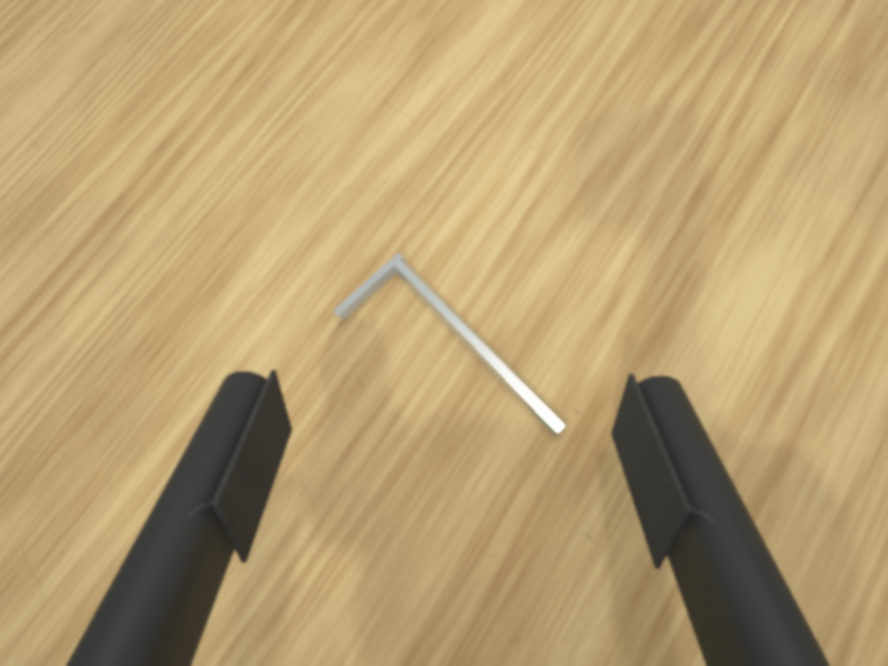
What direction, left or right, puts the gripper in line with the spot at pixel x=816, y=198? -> Right
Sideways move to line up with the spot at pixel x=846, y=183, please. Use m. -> 0.110 meters right
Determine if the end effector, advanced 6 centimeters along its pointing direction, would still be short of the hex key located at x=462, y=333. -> No
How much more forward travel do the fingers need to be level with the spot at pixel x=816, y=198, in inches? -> 2.1 inches
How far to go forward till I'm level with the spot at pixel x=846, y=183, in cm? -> 5.5 centimeters
